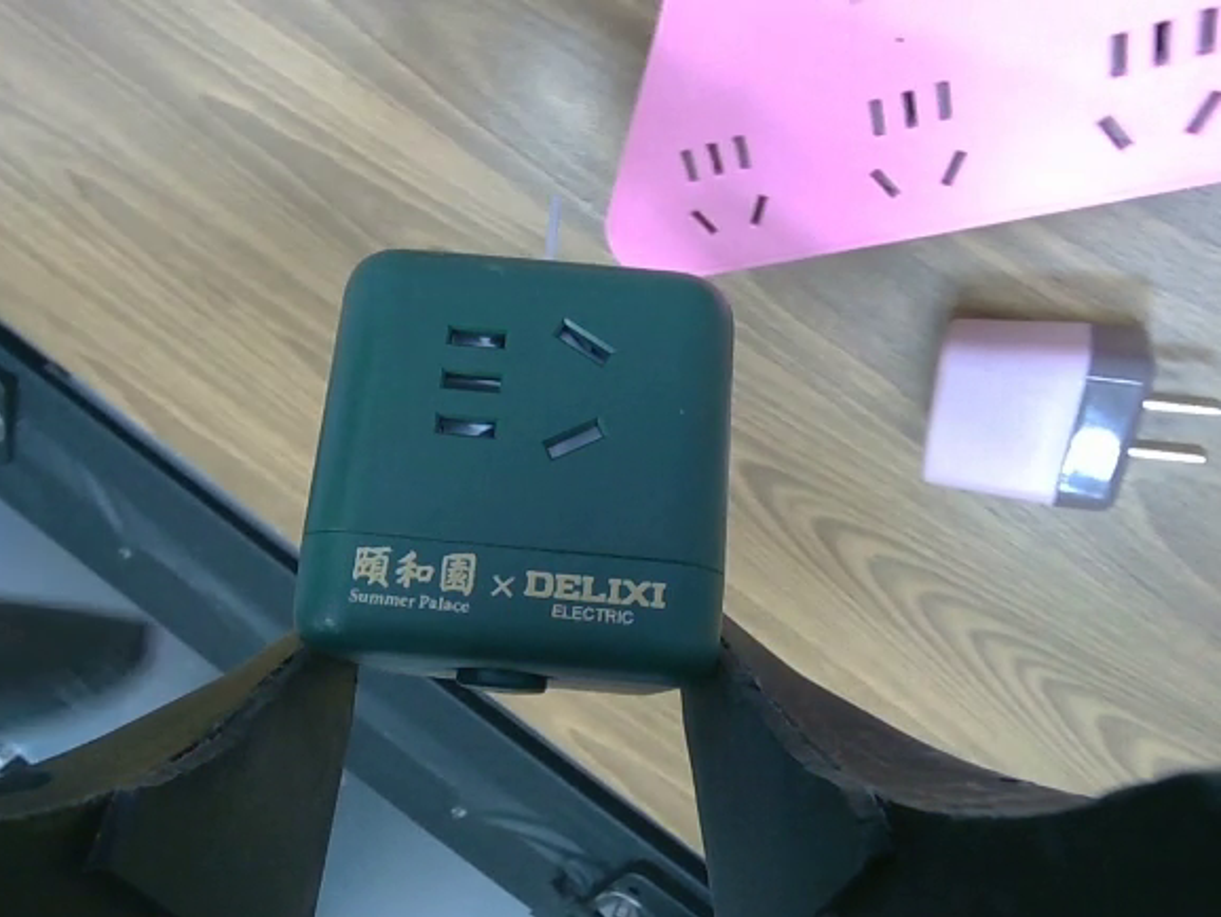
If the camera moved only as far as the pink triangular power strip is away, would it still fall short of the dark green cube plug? no
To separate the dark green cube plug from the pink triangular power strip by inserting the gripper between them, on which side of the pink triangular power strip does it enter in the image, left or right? left
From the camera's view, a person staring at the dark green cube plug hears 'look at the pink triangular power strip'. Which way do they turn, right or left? right
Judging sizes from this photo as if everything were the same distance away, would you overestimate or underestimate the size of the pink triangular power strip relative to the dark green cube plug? underestimate
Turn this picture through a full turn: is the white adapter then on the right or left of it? right
